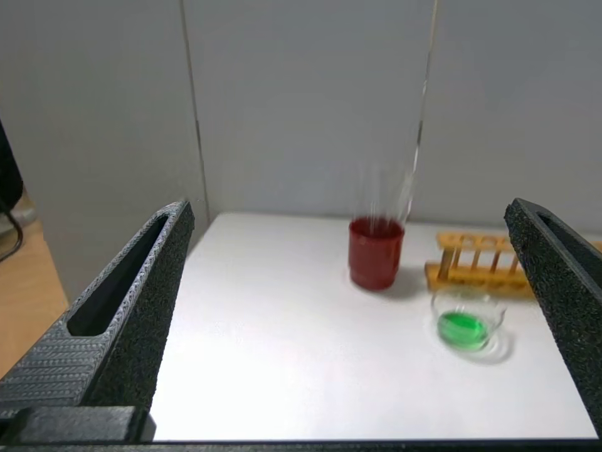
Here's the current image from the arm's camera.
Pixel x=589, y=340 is 12.3 inches above the table.
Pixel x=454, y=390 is 0.0 inches above the table.
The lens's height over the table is 14.9 inches.
